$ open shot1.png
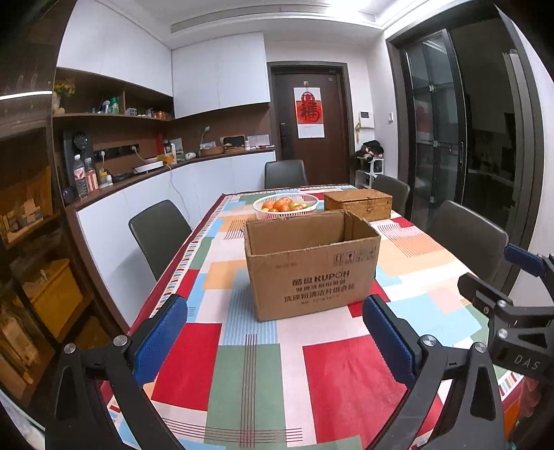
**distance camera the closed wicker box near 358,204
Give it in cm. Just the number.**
72.4

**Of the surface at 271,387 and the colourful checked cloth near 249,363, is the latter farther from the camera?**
yes

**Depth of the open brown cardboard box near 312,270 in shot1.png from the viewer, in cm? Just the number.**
34.1

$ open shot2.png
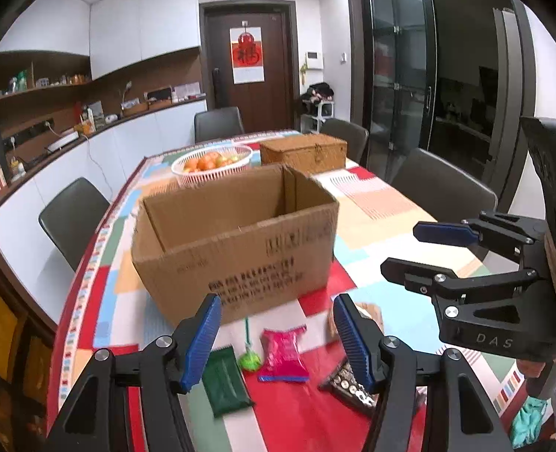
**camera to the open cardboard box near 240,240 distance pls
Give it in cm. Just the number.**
21.7

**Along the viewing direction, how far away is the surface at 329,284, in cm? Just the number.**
34.3

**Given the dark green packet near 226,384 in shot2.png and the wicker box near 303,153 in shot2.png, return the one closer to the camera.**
dark green packet

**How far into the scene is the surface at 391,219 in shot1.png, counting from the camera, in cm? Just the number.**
76.3

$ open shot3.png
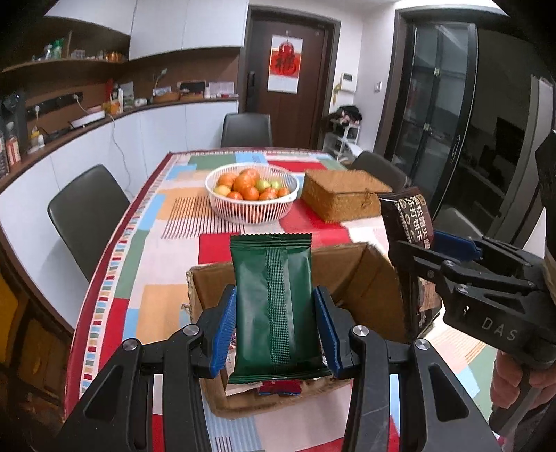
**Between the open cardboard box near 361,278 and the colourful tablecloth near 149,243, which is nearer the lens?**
open cardboard box

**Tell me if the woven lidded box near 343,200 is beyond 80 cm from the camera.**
no

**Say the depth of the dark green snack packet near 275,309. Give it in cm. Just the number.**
11.4

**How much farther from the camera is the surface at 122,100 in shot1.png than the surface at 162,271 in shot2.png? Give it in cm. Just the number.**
84.9

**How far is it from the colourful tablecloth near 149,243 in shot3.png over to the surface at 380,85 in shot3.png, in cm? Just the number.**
216.4

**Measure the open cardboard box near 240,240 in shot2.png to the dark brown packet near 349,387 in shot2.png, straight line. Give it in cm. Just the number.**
20.2

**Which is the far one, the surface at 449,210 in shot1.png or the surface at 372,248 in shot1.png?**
surface at 449,210 in shot1.png

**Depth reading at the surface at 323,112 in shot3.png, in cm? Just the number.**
200.8

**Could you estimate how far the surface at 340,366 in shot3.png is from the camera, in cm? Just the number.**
6.5

